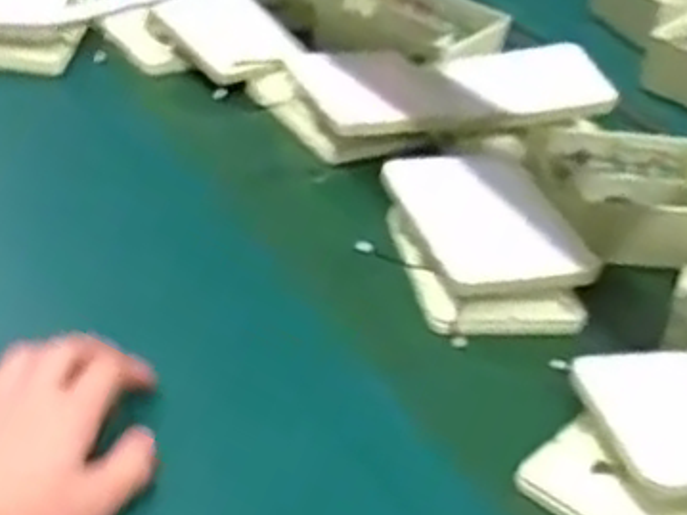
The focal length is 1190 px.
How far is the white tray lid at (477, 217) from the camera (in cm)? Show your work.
Endpoints: (381, 169), (599, 271)
Real size ≈ 15.8 cm
Size in pixels = √((599 - 381)² + (271 - 169)²) = 241 px
Distance = focal length · real size / size in pixels = 1190 · 15.8 / 241 = 78.0 cm
